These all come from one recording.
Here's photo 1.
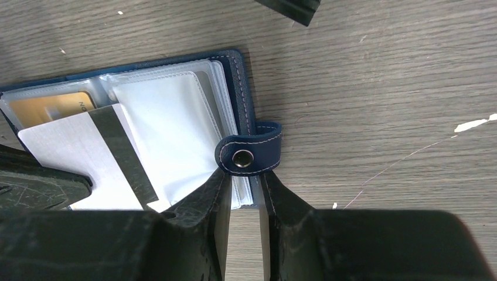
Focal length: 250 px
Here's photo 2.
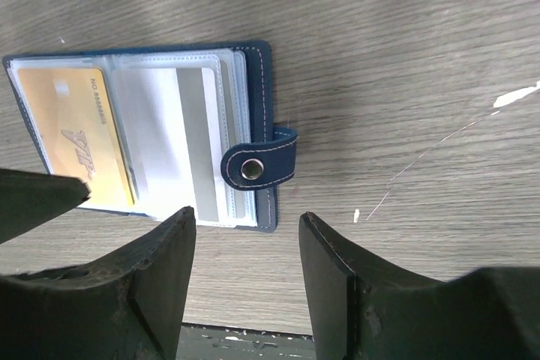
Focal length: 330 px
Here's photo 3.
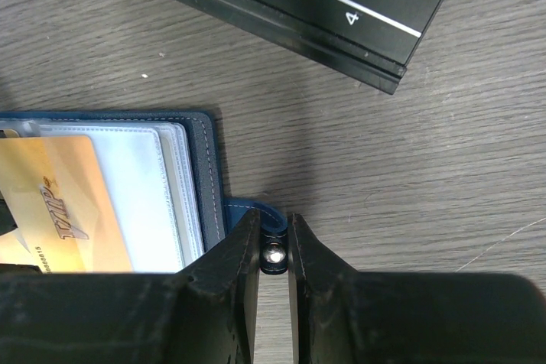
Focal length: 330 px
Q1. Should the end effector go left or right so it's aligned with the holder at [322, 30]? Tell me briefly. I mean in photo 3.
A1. Easy: right.

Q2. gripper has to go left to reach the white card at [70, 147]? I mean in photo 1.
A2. yes

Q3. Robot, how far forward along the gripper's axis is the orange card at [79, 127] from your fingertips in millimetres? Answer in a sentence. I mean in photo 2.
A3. I'd say 59 mm.

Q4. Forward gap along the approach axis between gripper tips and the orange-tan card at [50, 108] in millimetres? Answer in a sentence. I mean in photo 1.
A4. The orange-tan card at [50, 108] is 25 mm ahead.

